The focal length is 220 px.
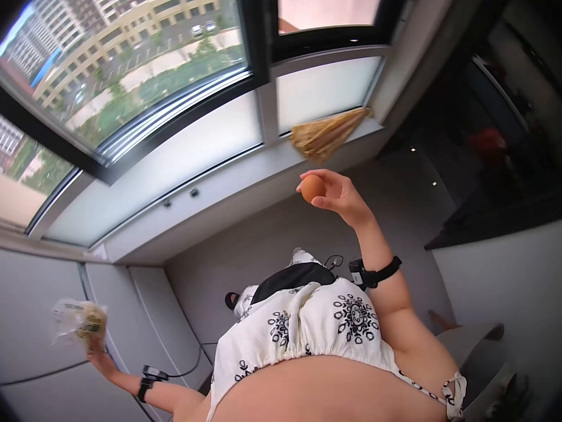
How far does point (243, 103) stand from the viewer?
698 mm

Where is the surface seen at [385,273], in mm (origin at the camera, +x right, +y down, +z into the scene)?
(206, 122, 377)

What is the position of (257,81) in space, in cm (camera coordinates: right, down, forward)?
(-6.0, -32.9, 47.4)

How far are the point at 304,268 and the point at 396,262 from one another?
255 millimetres

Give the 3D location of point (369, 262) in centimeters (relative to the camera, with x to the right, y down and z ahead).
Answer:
(17.5, 10.0, 39.5)

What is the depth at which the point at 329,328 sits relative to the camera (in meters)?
0.229

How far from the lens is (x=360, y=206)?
0.366m

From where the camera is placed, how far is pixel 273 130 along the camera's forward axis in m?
0.923

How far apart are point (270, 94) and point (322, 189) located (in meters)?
0.499

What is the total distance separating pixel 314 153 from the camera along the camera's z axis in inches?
37.74

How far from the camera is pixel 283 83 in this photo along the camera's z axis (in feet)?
2.156

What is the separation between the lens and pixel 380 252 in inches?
14.85

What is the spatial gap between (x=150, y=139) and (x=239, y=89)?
0.824ft

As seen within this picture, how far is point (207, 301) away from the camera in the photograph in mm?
1361

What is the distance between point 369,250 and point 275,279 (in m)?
0.274

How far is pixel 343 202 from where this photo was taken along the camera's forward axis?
14.28 inches

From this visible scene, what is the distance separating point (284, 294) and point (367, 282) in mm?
175

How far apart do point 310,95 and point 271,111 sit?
0.590 ft
